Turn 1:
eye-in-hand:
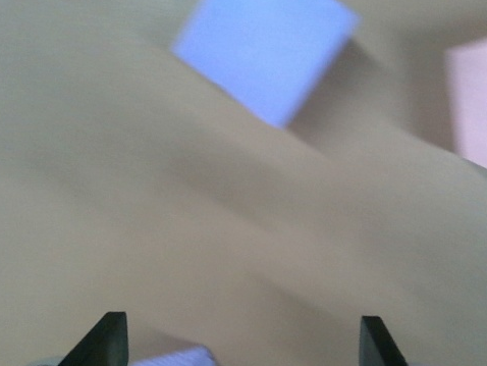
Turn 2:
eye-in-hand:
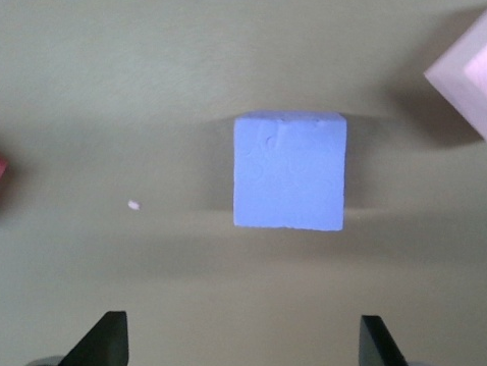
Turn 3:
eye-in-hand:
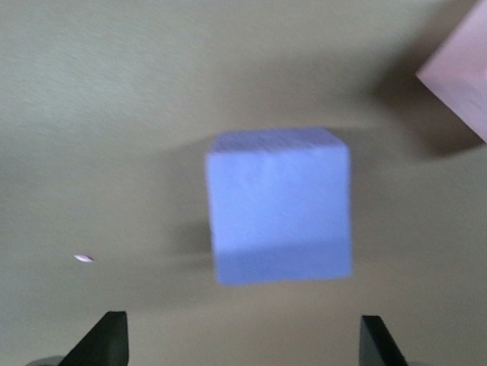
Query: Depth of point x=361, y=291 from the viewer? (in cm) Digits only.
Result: 23.7
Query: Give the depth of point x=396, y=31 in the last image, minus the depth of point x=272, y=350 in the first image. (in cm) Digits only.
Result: -7.0
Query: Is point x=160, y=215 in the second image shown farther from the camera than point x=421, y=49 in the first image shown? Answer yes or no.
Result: Yes.
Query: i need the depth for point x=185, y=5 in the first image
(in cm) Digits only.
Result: 23.4
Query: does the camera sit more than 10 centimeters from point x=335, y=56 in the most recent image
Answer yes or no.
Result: Yes.
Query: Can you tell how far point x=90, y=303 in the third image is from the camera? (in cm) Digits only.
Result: 24.3
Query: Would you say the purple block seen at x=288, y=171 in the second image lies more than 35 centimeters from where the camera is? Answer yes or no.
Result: No.
